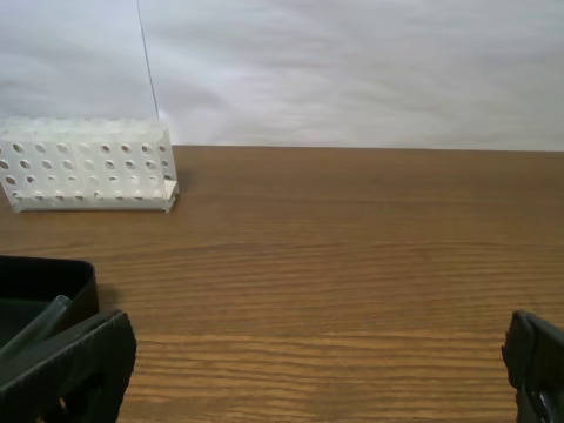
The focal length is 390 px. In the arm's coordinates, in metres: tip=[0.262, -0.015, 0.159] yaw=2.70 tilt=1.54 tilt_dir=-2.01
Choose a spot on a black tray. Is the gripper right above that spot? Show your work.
Black tray: at (5, 287)
Going straight down, the gripper lands: below the image
Error right in the image ≈ -0.272 m
Error up in the image ≈ 0.180 m
Image right, in the arm's axes = (cos(yaw), sin(yaw)) = (cos(2.70), sin(2.70)) = (-0.904, 0.427)
Image up, in the arm's axes = (-sin(yaw), cos(yaw)) = (-0.427, -0.904)
Move = error right × image right + error up × image up = -0.272 × (-0.904, 0.427) + 0.180 × (-0.427, -0.904) = (0.169, -0.279) m
Target = tip + move = (0.262, -0.015) + (0.169, -0.279) = (0.431, -0.294) m
Length of the move = √(0.169² + (-0.279)²) = 0.326 m
Lined up (within 0.02 m)? 0.326 ≥ 0.02, so no
